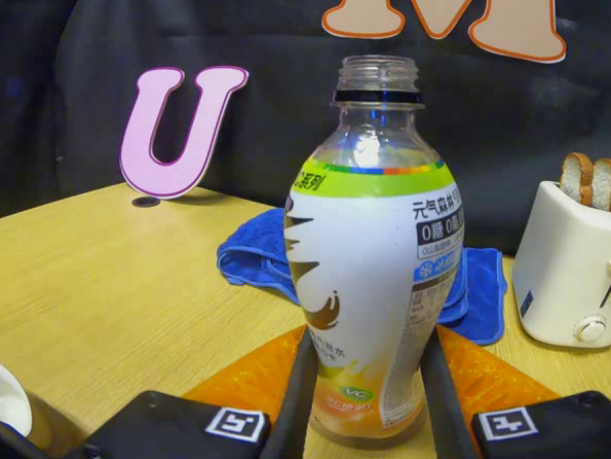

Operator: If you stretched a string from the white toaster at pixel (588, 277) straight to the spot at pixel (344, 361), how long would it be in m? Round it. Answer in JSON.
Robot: {"answer_m": 0.25}
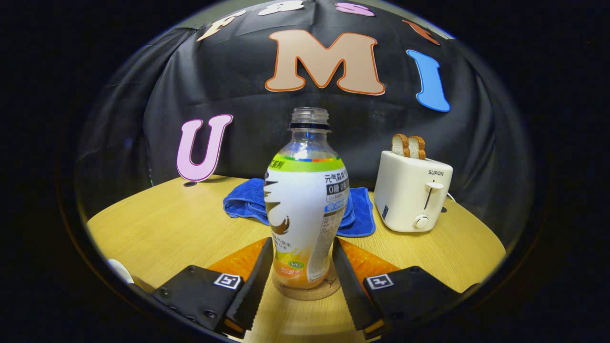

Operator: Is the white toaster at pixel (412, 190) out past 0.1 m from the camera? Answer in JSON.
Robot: {"answer": true}
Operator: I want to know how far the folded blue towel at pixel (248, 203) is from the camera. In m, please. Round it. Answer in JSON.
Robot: {"answer_m": 0.31}
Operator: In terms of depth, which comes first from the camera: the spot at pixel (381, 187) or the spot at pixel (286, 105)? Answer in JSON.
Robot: {"answer": "spot at pixel (381, 187)"}
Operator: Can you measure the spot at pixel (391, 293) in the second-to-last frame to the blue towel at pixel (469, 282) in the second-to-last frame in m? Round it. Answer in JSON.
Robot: {"answer_m": 0.34}
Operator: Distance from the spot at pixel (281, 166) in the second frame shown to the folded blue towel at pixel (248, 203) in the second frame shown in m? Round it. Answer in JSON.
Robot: {"answer_m": 0.26}
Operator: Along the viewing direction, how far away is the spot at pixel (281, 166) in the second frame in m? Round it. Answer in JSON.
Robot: {"answer_m": 0.09}
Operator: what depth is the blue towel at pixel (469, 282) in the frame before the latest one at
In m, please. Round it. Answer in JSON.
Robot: {"answer_m": 0.37}
